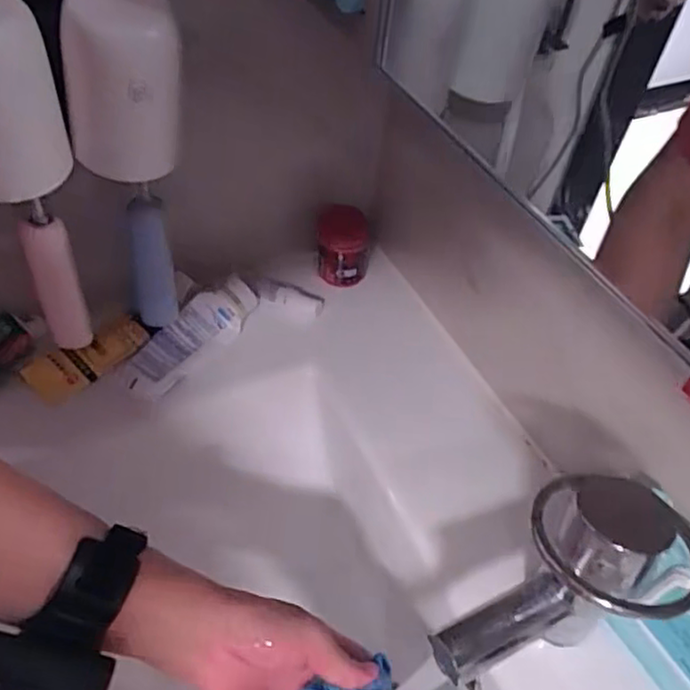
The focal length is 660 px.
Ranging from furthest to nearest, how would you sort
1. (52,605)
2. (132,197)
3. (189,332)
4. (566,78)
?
(566,78)
(189,332)
(132,197)
(52,605)

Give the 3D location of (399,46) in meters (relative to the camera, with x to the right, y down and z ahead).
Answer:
(0.038, -0.209, 0.463)

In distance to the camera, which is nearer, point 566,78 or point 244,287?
point 244,287

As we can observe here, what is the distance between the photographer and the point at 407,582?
1.751 ft

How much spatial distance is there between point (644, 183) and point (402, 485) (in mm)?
318

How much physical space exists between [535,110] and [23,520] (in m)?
0.676

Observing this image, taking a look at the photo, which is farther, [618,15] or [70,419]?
[618,15]

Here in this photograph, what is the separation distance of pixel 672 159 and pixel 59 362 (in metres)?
0.529

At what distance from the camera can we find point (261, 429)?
57.1 cm

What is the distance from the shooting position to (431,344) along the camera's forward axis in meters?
0.616

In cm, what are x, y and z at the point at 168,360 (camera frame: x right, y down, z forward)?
(-15.5, 1.4, 57.9)

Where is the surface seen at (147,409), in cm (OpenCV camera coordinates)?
(-16.7, 5.4, 55.6)

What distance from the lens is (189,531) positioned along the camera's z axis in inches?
22.74

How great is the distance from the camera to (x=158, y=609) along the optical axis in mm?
374

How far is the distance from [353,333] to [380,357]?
3.8cm

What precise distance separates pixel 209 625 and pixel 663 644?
11.16 inches

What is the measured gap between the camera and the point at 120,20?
333 millimetres

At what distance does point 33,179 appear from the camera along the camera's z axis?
1.184 ft

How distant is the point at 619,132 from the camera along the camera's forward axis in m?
0.785

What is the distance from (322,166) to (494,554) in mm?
376

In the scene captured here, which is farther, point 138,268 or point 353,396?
point 353,396

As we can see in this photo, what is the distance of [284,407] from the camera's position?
1.879 ft

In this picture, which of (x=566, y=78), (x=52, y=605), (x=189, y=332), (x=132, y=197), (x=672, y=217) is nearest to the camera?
(x=52, y=605)
